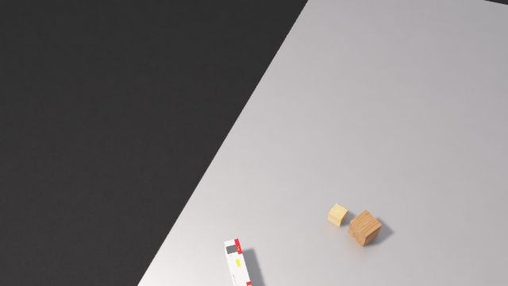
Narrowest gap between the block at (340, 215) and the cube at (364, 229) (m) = 0.016
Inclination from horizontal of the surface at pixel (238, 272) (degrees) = 0
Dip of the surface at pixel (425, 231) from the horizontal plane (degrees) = 0
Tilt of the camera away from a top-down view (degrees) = 40
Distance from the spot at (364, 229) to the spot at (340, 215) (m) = 0.050
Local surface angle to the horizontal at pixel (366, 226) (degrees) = 0
